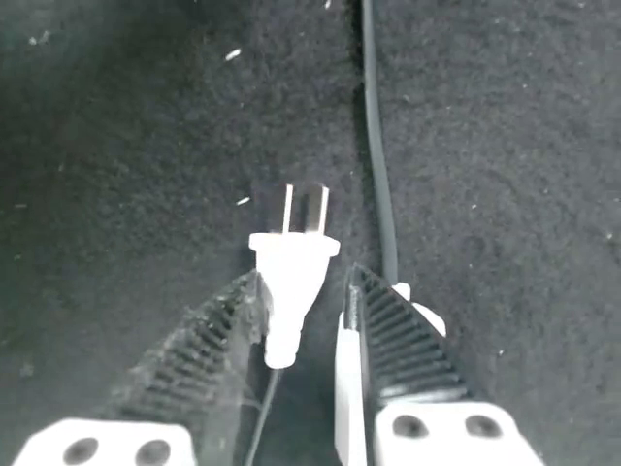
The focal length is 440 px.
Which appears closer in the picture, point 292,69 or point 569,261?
point 292,69

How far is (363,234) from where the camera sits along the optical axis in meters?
0.13

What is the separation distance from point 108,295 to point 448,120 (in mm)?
110

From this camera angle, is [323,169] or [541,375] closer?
[323,169]

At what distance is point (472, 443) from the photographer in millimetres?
68

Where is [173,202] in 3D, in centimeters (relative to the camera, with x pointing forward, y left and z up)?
(12.2, 3.7, 0.7)

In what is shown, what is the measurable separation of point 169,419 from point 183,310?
0.169 ft

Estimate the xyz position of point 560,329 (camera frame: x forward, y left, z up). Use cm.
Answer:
(15.1, -8.7, -3.5)

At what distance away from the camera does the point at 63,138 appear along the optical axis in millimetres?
115

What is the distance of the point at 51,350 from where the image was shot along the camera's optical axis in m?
0.12

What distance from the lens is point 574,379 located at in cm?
15.6

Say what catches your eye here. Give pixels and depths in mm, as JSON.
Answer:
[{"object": "white two-prong plug", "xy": [290, 268], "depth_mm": 115}]

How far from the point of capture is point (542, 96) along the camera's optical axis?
13.5 centimetres

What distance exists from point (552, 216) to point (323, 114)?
0.08 meters

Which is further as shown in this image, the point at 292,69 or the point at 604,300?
the point at 604,300

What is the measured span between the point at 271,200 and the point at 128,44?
5.5 cm

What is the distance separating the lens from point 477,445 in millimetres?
68

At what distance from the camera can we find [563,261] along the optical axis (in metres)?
0.15
